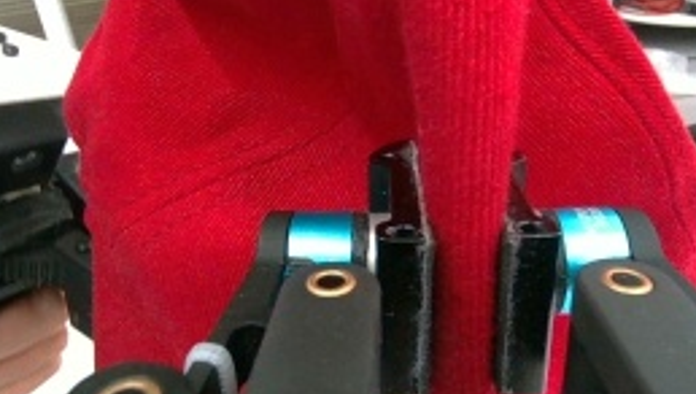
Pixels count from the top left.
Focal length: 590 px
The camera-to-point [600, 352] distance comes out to 0.06 m.
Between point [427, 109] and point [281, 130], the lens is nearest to point [427, 109].
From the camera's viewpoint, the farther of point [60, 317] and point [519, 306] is point [60, 317].
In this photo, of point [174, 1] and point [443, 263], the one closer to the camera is point [443, 263].
